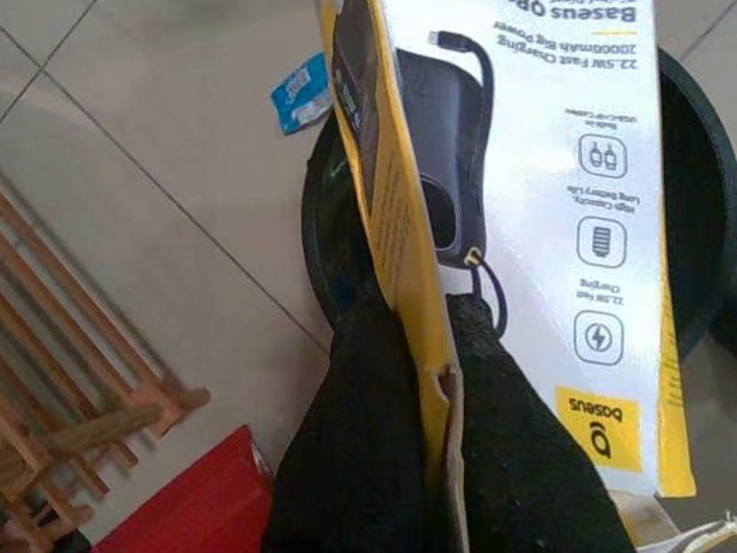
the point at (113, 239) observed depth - 66.6 cm
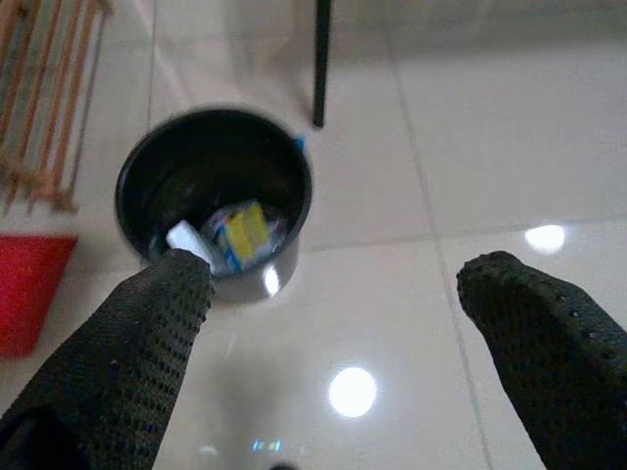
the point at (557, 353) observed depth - 6.9 cm
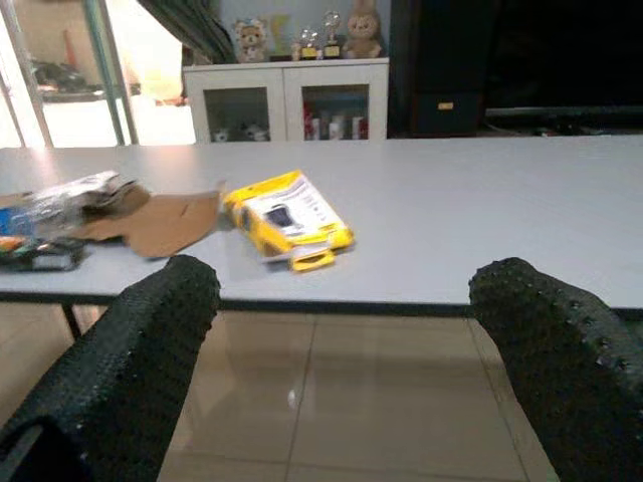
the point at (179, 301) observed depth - 8.3 cm
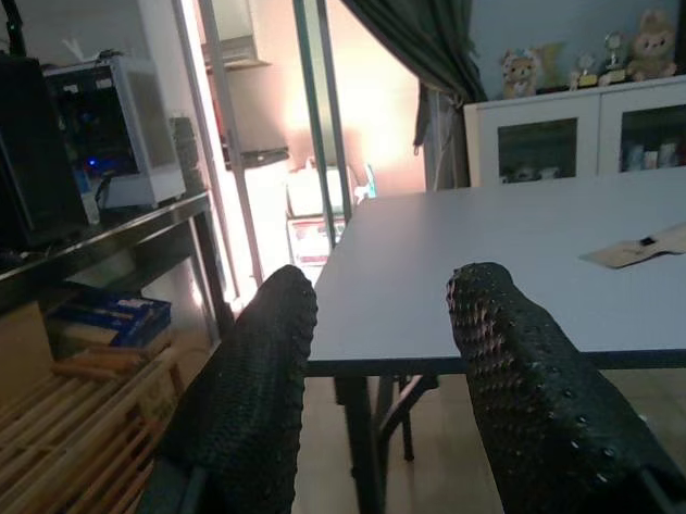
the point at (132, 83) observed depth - 125.7 cm
